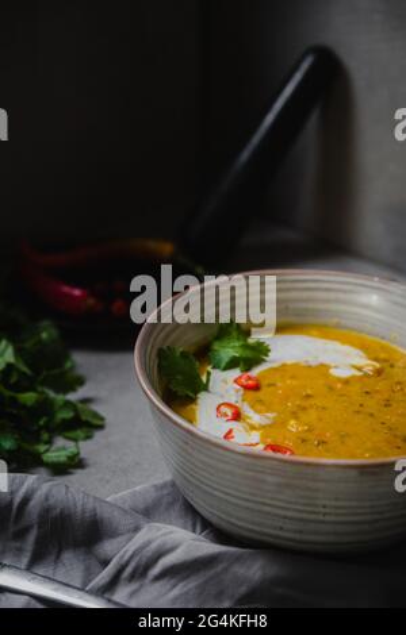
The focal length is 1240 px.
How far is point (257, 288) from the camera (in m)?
0.692
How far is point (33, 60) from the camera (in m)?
0.895
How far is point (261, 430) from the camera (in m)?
0.608
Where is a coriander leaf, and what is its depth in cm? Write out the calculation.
Pixel: (236, 349)
Endpoints: (211, 345), (267, 354)
Apparent span = sqrt((267 - 211)**2 + (354 - 345)**2) = 57 px
True span ~ 3.0 cm
Depth = focal length * true span / apparent span = 1240 * 3.0 / 57 = 65.3 cm
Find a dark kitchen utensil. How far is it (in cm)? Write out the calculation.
Pixel: (259, 161)
Endpoints: (194, 258), (329, 50)
Apparent span = sqrt((329 - 194)**2 + (258 - 50)**2) = 248 px
True span ~ 17.4 cm
Depth = focal length * true span / apparent span = 1240 * 17.4 / 248 = 87.0 cm
